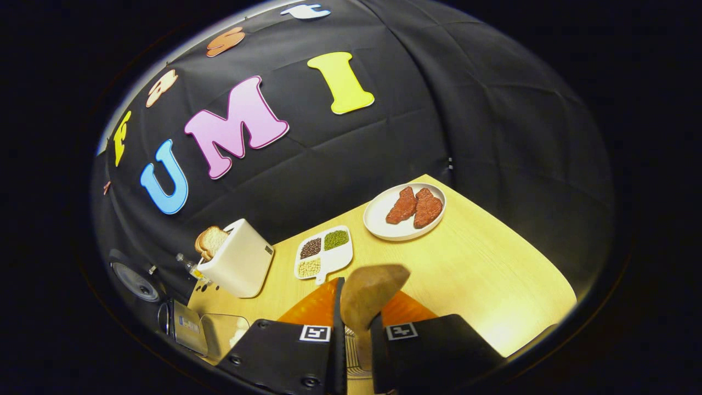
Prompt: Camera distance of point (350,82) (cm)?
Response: 47.9 cm

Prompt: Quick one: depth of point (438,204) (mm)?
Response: 346 mm

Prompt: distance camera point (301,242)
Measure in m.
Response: 0.470 m

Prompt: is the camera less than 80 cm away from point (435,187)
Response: yes

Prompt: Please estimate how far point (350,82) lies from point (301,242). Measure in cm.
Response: 62.1 cm

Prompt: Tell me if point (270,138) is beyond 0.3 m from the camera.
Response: yes

